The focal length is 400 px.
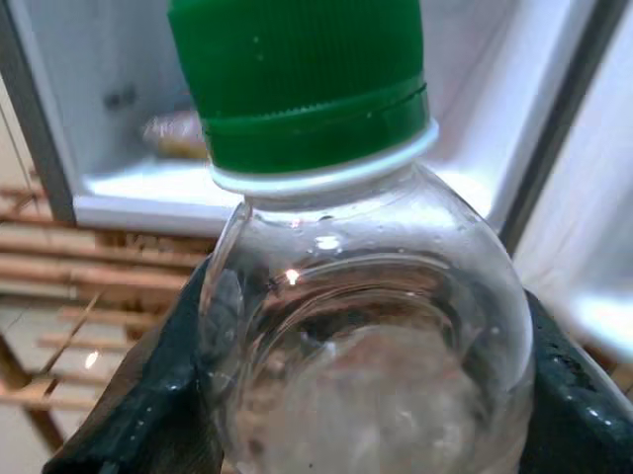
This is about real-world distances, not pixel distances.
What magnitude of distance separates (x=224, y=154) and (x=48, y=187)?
0.338m

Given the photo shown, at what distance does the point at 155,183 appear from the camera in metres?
0.354

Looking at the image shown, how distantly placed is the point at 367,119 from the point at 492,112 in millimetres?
389

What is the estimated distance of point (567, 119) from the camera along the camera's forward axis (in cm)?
28.5

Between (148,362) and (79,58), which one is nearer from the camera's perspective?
(148,362)

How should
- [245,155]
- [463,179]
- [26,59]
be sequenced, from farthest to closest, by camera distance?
[463,179] → [26,59] → [245,155]

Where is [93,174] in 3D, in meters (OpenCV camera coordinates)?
(-0.189, -0.050, 0.337)

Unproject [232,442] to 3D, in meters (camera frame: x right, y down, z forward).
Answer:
(-0.014, 0.036, 0.069)

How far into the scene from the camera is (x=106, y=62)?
326 mm

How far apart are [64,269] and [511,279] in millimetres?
373

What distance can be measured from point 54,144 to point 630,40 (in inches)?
15.48

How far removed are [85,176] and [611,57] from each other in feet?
1.280

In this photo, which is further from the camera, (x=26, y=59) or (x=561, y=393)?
(x=26, y=59)

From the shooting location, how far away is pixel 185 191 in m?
0.346

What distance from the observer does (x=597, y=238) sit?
0.868ft

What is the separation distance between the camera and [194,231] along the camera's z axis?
0.356 m

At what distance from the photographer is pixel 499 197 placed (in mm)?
336

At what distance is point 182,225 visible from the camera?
352 millimetres

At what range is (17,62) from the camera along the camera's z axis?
0.898ft

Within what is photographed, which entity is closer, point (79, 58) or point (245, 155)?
point (245, 155)

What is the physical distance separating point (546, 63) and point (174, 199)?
12.73 inches

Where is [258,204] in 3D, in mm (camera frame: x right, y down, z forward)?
(-9, -5, 66)

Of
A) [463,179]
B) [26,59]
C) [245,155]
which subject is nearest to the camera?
[245,155]
